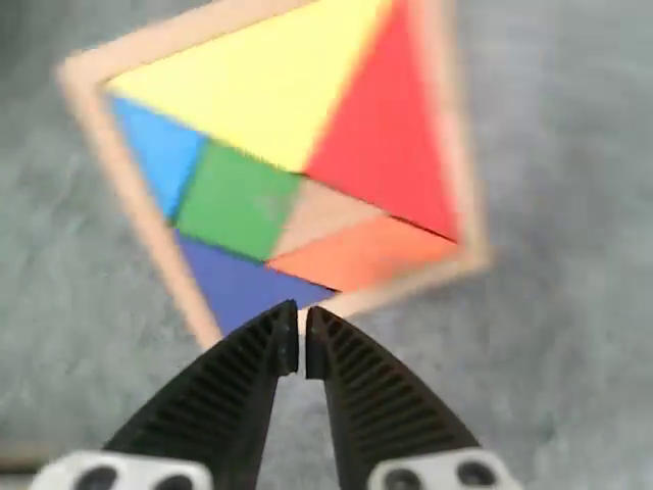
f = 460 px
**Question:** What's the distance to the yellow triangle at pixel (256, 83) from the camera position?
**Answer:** 15.8 cm.

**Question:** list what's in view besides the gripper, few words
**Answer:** wooden tray, flat coloured puzzle pieces

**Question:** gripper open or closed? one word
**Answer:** closed

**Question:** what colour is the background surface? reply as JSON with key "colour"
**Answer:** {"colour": "grey"}

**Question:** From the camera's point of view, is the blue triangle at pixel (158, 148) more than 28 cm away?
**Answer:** No.

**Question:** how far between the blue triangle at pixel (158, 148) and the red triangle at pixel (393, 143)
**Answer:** 8.2 cm.

